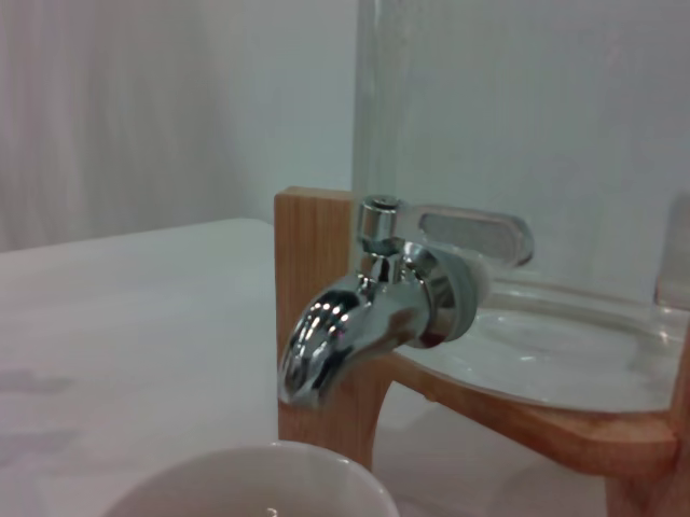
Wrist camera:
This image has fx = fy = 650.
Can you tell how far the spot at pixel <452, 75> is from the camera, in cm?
18.0 centimetres

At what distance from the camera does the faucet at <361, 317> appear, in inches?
7.1 inches

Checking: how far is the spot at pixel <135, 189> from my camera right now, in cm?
97.2 centimetres

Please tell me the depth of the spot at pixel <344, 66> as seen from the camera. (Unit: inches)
22.3 inches

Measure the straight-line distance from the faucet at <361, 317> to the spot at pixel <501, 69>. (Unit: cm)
7.6 centimetres

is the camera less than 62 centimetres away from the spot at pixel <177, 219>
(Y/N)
N

